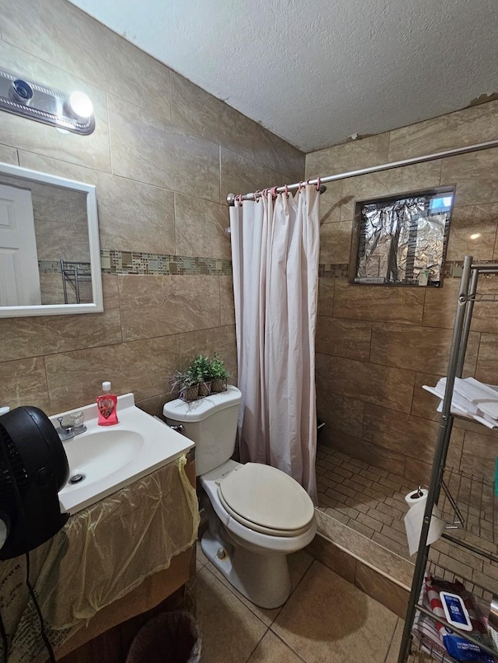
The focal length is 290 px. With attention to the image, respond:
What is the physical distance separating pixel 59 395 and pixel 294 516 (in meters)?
1.08

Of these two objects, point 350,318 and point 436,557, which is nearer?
point 436,557

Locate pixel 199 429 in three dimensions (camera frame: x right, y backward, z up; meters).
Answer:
(-0.23, -1.38, -0.47)

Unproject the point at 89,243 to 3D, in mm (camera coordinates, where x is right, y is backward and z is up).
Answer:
(-639, -1175, 352)

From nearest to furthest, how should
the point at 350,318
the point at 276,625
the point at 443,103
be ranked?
the point at 276,625 < the point at 443,103 < the point at 350,318

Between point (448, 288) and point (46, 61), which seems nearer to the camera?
point (46, 61)

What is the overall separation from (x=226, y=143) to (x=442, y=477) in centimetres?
185

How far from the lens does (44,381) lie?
111 cm

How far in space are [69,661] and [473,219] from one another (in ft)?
8.36

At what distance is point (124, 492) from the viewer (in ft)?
2.83

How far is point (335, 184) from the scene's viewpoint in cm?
209

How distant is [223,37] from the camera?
1.20 metres

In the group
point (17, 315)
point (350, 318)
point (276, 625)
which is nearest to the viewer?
point (17, 315)

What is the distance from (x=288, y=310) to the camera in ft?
5.21

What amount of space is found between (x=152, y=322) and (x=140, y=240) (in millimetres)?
381

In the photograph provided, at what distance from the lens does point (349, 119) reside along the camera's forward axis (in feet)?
5.71

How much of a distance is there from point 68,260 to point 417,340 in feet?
6.39

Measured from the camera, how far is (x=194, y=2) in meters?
1.06

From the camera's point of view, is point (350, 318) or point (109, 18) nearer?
point (109, 18)

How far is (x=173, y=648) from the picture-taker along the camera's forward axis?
3.54ft

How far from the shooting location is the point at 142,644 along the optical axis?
1023 mm

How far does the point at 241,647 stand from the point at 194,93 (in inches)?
99.3

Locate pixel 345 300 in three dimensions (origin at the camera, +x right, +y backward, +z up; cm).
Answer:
(72, -213, 23)
